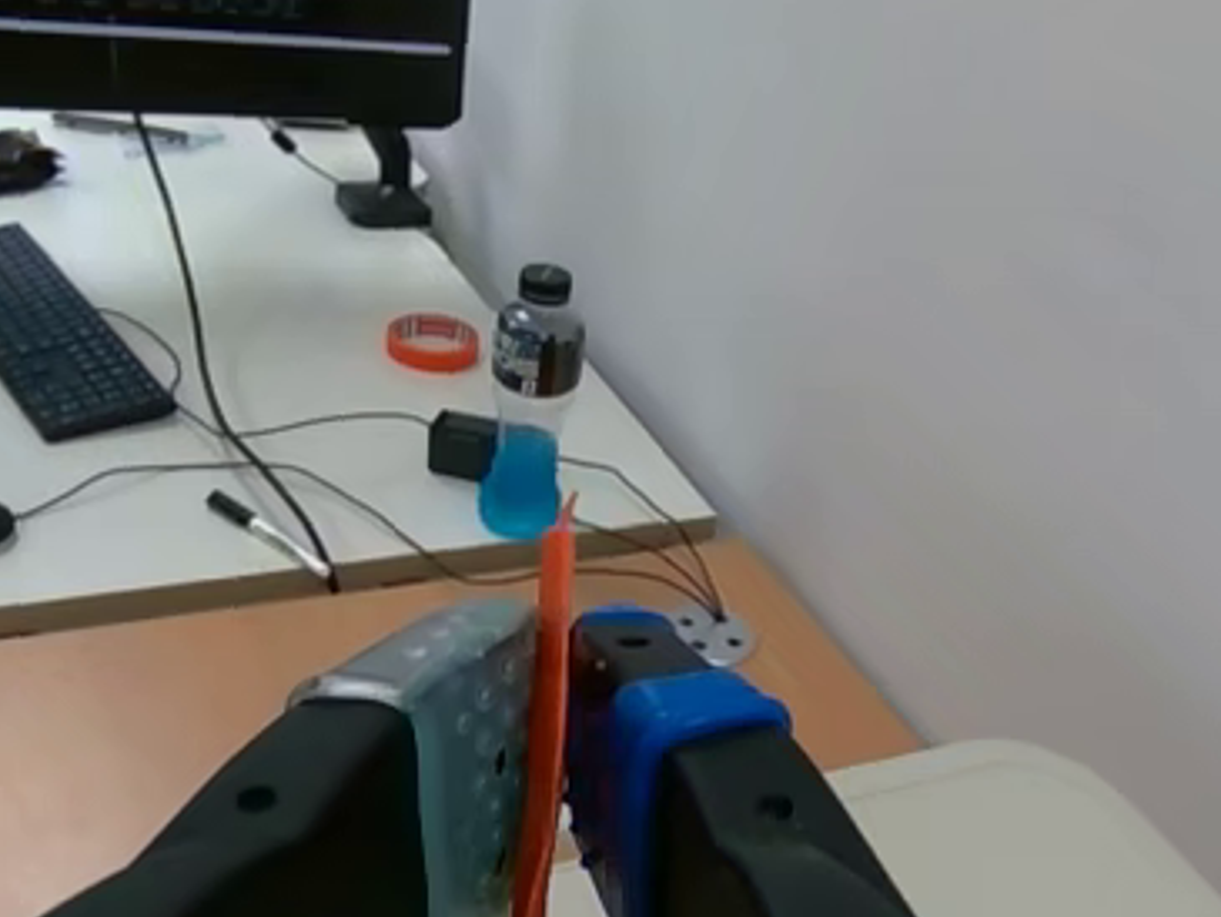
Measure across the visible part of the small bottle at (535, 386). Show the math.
Physical size ≈ 22.3 cm
Edges: (522, 538), (546, 265)
Size in the image = √((546 - 522)² + (538 - 265)²) = 274 px
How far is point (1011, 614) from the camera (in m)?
0.867
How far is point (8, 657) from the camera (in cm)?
87.0
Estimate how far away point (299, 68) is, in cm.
123.8
